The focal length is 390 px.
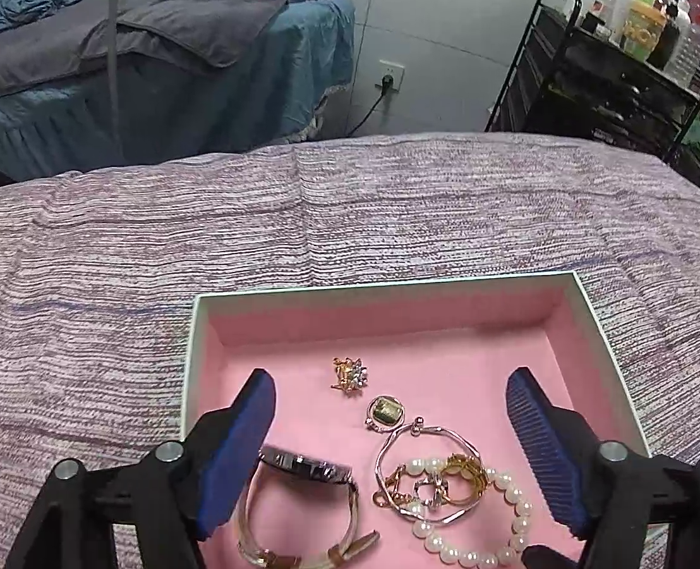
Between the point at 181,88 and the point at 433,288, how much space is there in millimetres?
631

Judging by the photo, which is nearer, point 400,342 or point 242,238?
point 400,342

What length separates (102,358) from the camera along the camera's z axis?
0.616 feet

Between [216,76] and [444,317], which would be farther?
[216,76]

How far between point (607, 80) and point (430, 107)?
0.709 meters

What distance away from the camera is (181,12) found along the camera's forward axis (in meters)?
0.512

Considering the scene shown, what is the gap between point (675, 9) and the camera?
1.431 ft

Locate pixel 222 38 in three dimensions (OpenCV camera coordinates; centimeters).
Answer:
(-22.6, -40.7, 53.3)

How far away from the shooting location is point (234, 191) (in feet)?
0.947

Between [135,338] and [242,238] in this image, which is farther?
[242,238]

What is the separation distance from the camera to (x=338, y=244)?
0.831 feet

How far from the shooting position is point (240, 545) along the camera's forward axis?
132 mm

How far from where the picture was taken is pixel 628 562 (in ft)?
0.133

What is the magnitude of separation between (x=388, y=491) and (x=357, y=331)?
0.085 metres

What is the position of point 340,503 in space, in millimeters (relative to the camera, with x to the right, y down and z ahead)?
(-7, 102, 161)

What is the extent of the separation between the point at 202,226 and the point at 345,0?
0.858 meters

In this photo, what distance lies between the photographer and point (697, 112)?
49.4 cm

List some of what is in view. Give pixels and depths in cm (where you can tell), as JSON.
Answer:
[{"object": "small gold brooch", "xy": [350, 375], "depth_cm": 18.9}, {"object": "pearl bracelet", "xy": [485, 532]}, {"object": "pink-lined box", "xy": [589, 320], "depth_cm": 17.1}, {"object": "watch", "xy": [302, 520], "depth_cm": 15.5}, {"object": "round pendant", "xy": [385, 410], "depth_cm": 18.7}]
